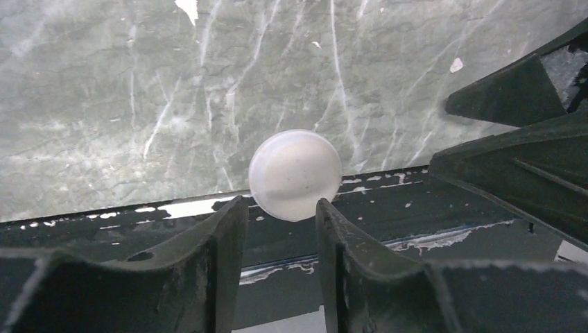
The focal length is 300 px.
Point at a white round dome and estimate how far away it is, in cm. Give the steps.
Position in the image: (295, 166)
Endpoints: (258, 204), (330, 143)
Size in pixels = sqrt((330 - 258)^2 + (204 - 143)^2) = 94 px
True size: about 6.2 cm
Depth = focal length * true size / size in pixels = 300 * 6.2 / 94 = 19.8 cm
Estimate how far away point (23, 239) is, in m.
0.179
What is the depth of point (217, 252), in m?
0.097
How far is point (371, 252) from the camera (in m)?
0.082
